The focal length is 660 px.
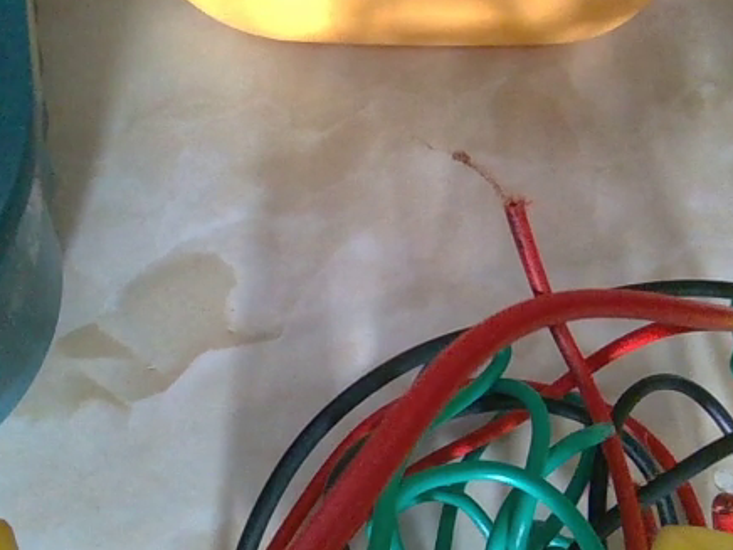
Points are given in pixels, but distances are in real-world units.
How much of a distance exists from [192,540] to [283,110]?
102 millimetres

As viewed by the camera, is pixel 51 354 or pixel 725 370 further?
pixel 725 370

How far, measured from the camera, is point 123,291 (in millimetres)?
140

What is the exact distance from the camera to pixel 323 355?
143 mm

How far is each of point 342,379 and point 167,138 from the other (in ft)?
0.23

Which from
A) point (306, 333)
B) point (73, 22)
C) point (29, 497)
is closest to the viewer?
point (29, 497)

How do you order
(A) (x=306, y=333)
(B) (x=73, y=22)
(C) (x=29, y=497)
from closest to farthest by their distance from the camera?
(C) (x=29, y=497)
(A) (x=306, y=333)
(B) (x=73, y=22)

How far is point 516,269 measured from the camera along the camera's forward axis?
15.9 cm

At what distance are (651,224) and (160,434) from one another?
0.421 ft

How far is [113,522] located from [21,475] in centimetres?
2.0

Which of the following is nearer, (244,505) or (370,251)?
(244,505)

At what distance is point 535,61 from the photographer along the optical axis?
7.33 inches

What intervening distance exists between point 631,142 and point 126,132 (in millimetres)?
129

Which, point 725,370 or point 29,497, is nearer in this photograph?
point 29,497

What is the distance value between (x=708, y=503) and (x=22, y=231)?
14.5 cm

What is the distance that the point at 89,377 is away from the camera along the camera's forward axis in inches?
5.19

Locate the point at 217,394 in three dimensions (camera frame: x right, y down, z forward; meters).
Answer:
(-0.031, 0.025, 0.135)

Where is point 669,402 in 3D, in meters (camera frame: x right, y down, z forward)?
(0.069, 0.029, 0.152)

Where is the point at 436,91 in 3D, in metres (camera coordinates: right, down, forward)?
(0.018, -0.047, 0.176)

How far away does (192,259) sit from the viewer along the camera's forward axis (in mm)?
146

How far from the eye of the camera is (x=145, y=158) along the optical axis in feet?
0.51

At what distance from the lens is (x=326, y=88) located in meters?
0.17

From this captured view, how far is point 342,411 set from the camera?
0.13m
